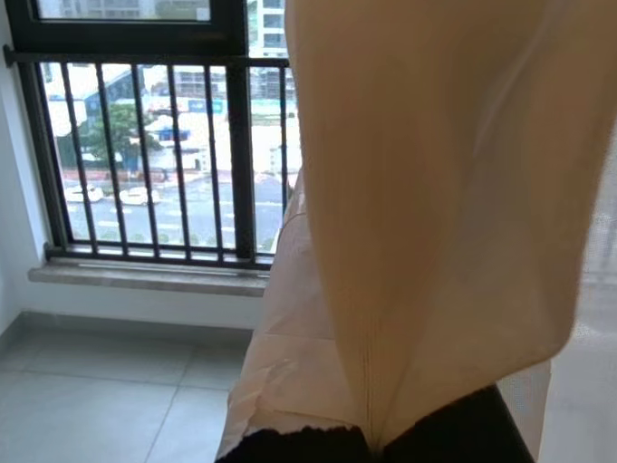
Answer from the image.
[request] i need the depth for pixel 194,110
[reply] Roughly 199 centimetres from the viewpoint.
[request] What's the camera's distance to pixel 68,24?
[reply] Its depth is about 187 centimetres.
[request] How far from the camera would you say pixel 192,80 is?
[reply] 194 centimetres from the camera.
[request] What is the distance between the camera and pixel 264,182?
[reply] Estimated at 210 centimetres.
[request] Estimate the real-world distance between pixel 194,110 and pixel 176,161.
[reply] My estimate is 21 centimetres.
[request] how far away is pixel 602,248 from the camera in this shot
[reply] It's roughly 212 centimetres from the lens.
